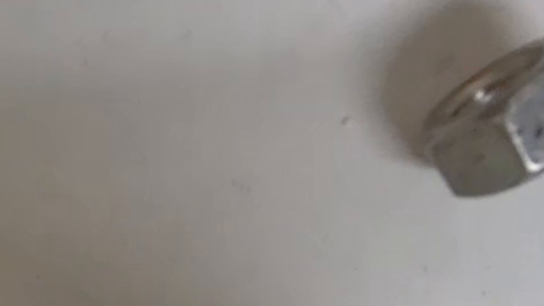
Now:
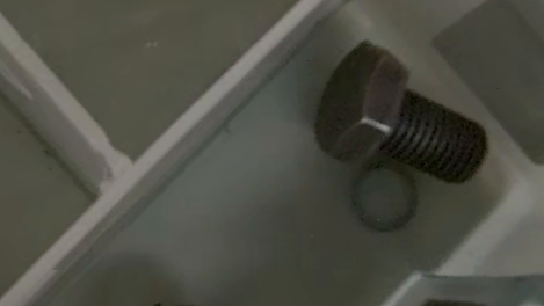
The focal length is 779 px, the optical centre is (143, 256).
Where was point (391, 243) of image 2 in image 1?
out of view
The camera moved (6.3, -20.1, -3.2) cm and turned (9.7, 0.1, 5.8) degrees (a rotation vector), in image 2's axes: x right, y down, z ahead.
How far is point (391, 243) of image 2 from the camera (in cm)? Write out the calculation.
In image 1: out of view, so can't triangulate
Estimated depth ~ 17.5 cm
